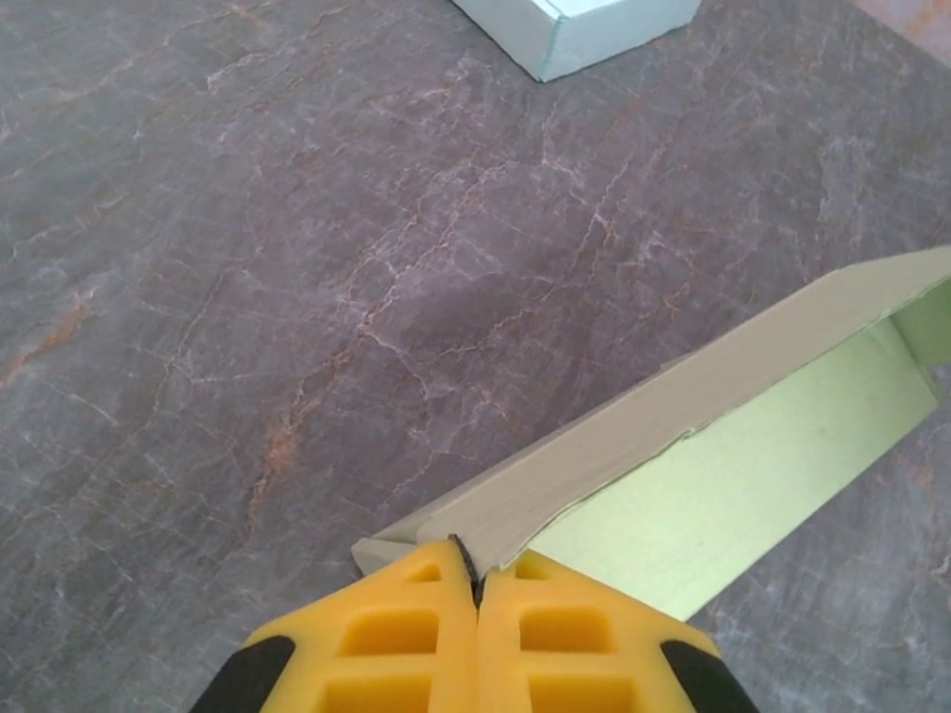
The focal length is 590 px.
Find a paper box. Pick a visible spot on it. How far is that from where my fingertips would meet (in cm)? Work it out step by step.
Where the fingertips would meet: at (475, 574), depth: about 9.4 cm
Paper box: at (669, 489), depth: about 12.9 cm
Forward = object depth - fingertip depth = 12.9 - 9.4 = 3.5 cm
Right of the fingertips: about 4.3 cm
Down from the fingertips: about -0.6 cm
Total distance = sqrt(forward^2 + right^2 + down^2) = sqrt(3.5^2 + 4.3^2 + (-0.6)^2) = 5.6 cm
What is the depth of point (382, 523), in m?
0.216
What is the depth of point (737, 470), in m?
0.135
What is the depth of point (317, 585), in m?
0.203
